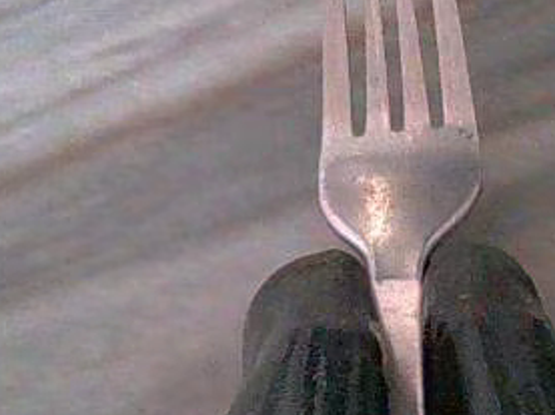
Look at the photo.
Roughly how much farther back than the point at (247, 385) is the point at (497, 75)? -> 0.047 m behind.
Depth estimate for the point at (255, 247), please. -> 0.120 m or so.
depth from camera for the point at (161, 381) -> Maybe 0.110 m.
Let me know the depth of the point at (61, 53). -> I'd say 0.180 m.
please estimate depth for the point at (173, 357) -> 0.112 m from the camera.
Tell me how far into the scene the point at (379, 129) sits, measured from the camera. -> The point at (379, 129) sits about 0.123 m away.
